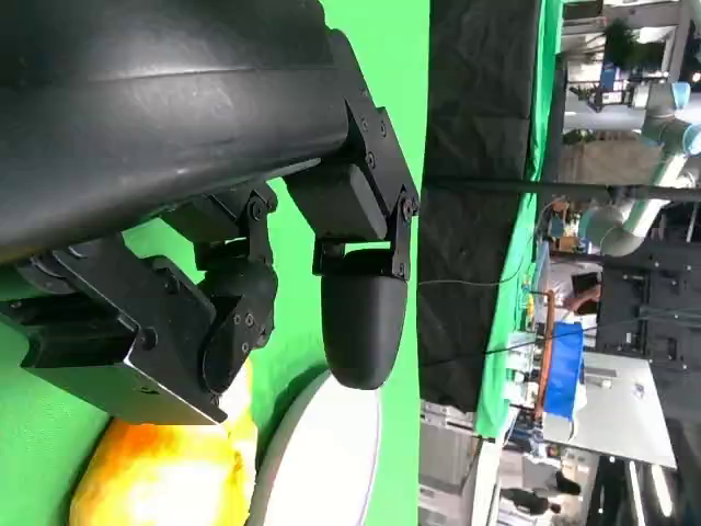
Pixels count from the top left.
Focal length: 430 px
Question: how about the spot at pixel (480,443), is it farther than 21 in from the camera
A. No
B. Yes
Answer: B

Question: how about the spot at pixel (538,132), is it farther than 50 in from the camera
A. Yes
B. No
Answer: B

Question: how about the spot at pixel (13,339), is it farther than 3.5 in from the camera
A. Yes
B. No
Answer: A

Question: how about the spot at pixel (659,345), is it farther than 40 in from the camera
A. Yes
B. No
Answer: A

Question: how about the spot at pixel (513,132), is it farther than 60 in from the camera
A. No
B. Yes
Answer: A

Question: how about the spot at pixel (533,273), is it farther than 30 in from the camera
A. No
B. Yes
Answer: B

